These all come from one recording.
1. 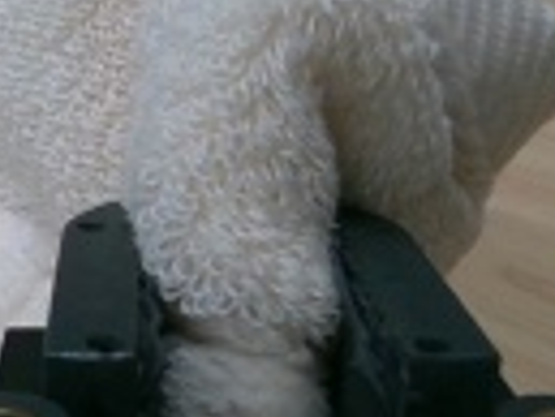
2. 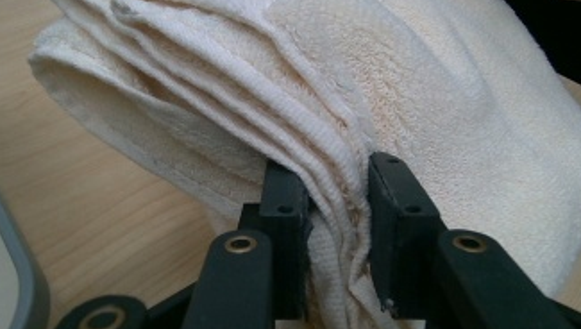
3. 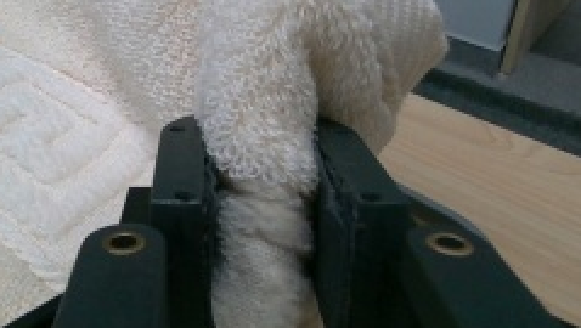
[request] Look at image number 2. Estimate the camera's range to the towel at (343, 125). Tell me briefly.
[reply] Approximately 97 millimetres.
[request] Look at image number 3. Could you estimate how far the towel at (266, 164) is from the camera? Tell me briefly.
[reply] 84 millimetres.
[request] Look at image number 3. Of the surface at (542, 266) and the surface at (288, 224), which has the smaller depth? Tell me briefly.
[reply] the surface at (288, 224)
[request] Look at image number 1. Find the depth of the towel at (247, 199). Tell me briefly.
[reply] Roughly 87 millimetres from the viewpoint.
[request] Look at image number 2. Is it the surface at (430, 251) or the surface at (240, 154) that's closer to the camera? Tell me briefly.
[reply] Going with the surface at (430, 251).
